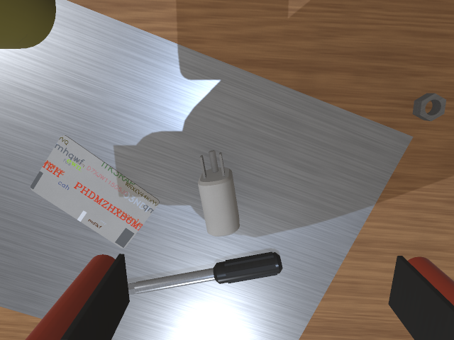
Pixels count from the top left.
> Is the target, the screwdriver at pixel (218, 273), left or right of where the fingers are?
Left
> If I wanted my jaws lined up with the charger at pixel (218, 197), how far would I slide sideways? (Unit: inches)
Left 0.7 inches
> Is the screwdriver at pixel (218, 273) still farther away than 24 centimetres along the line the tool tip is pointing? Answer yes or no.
No
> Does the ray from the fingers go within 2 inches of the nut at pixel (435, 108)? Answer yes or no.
No
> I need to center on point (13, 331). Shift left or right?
Left
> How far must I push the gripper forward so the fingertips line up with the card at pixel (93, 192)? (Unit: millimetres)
115 millimetres
